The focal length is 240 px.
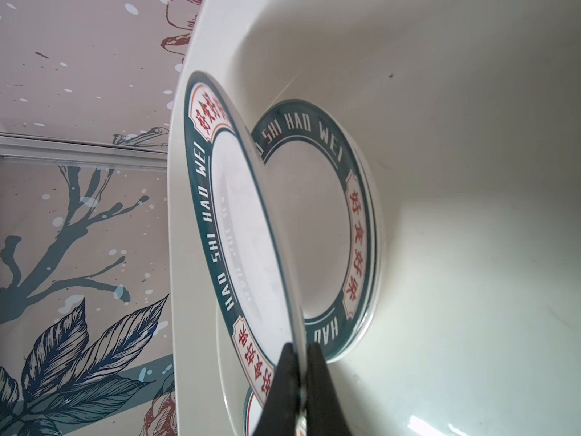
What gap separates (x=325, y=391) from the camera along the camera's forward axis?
2.74 inches

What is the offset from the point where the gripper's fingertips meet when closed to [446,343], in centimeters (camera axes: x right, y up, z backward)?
(7.2, -0.8, -2.2)

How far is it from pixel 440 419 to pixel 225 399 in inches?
8.86

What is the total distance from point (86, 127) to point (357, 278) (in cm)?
57.7

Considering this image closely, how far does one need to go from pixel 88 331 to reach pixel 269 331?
1.987ft

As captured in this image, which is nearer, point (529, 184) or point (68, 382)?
point (529, 184)

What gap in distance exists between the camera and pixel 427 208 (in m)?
0.124

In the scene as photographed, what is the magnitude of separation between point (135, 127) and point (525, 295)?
0.589 m

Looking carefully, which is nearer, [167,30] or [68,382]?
[167,30]

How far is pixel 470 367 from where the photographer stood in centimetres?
11.0

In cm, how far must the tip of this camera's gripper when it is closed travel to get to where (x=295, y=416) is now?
3.2

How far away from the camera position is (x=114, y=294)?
582mm

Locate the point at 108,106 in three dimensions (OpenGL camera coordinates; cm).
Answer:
(-29.5, 17.0, -40.9)

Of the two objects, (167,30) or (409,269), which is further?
(167,30)

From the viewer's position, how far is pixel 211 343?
27.0cm

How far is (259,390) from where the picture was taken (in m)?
0.161

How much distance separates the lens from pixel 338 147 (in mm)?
138

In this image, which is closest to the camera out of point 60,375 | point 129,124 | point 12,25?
point 12,25

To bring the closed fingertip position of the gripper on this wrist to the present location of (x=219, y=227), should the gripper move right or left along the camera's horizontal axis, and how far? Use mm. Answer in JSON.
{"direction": "left", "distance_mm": 63}

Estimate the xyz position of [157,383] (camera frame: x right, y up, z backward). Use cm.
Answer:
(-32.6, -37.9, -62.1)

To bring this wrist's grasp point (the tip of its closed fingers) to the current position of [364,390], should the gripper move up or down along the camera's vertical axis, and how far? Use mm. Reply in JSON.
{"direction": "down", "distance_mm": 58}

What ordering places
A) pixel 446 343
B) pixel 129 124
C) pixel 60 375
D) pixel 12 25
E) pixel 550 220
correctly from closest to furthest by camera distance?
pixel 550 220 < pixel 446 343 < pixel 12 25 < pixel 129 124 < pixel 60 375

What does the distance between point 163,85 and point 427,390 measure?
0.435 metres

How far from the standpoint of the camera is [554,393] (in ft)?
0.286

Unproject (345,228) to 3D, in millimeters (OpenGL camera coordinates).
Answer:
(34, -6, -147)

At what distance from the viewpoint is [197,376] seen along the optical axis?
0.856ft

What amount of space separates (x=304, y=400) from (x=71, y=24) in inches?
14.74
